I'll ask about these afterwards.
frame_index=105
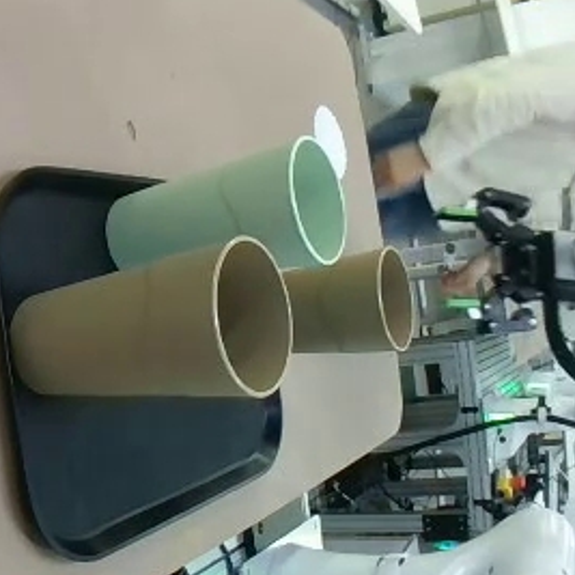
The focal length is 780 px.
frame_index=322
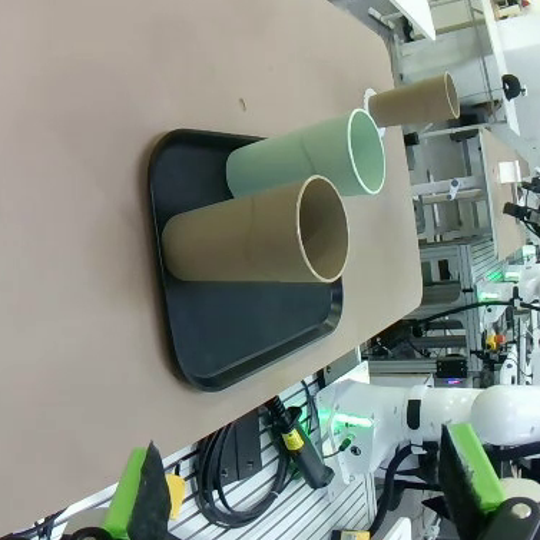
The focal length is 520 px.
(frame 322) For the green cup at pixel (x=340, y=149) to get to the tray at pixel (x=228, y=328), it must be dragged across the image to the left.
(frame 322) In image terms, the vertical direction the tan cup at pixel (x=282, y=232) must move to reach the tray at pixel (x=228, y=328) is down.
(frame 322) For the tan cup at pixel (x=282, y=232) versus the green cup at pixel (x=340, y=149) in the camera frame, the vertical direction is down.
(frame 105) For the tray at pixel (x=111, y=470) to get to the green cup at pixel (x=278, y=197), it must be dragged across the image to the right.
